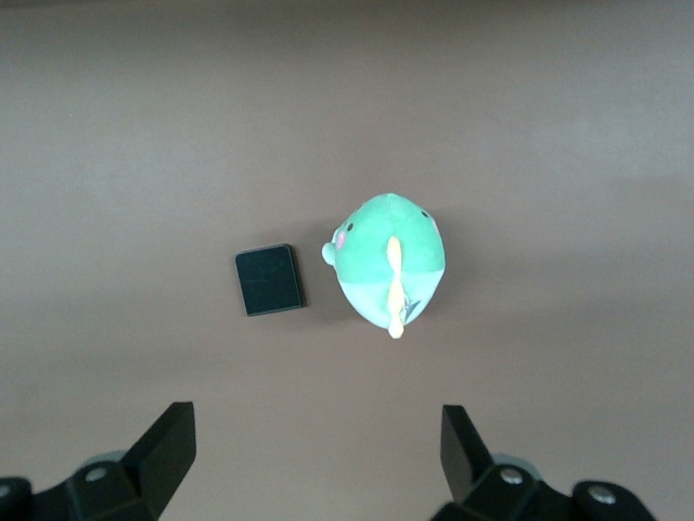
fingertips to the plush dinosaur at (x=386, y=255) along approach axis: 20 centimetres
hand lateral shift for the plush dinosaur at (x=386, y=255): right: 4 centimetres
